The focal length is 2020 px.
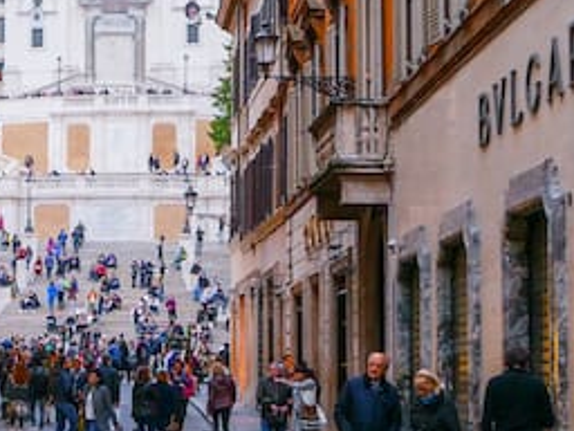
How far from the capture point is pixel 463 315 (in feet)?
75.0

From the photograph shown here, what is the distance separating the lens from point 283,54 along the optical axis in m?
43.1

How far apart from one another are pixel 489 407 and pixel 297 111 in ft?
81.6

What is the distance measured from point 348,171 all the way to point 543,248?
8.39 metres

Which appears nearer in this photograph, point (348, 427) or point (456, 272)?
point (348, 427)

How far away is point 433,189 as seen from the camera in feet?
77.8

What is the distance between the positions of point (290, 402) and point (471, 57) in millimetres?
8365

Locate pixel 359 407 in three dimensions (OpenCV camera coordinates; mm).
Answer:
(626, 1663, 17696)

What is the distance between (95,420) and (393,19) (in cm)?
677

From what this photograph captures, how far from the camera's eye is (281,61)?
44027mm

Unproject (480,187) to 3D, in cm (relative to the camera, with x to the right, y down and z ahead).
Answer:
(197, -29, 2098)

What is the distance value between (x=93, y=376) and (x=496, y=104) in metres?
10.7

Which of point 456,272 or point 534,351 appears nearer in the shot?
point 534,351

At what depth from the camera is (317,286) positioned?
36.7 meters

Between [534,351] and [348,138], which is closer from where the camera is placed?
[534,351]

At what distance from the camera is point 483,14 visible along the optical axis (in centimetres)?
2039

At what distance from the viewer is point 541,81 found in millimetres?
18094

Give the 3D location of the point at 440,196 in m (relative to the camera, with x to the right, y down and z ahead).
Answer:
(1.74, -0.22, 23.29)

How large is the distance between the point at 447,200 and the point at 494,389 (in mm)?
7338

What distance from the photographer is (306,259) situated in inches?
1513

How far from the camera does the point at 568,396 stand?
17.2 metres
